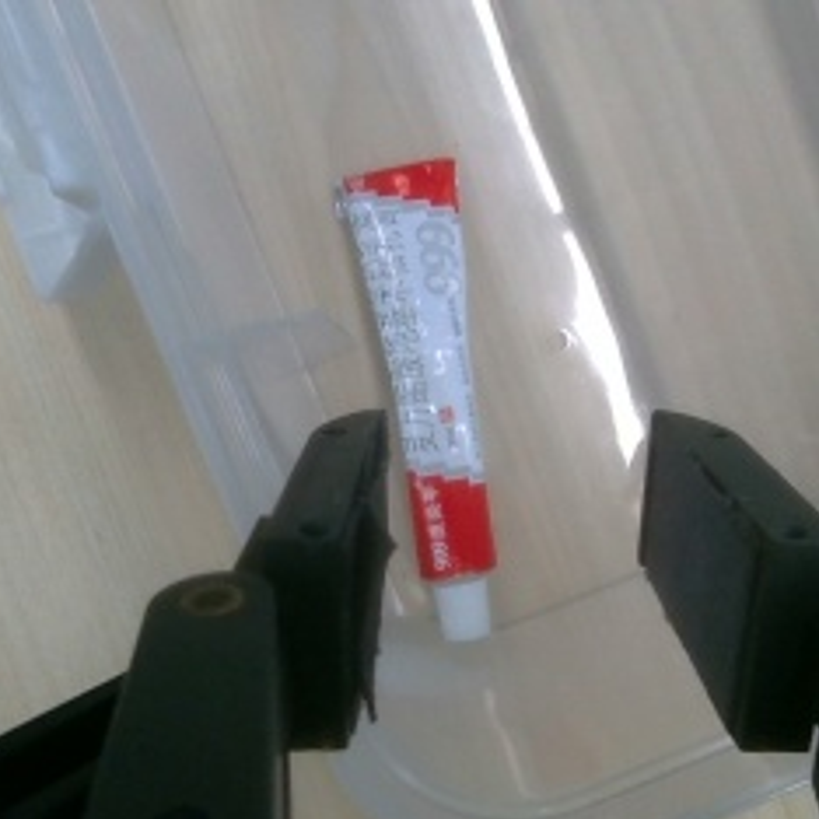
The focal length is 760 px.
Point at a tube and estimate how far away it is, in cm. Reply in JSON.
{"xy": [400, 201], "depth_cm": 20.1}
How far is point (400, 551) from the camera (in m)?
0.219
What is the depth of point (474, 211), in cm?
21.3
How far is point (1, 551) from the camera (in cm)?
21.4
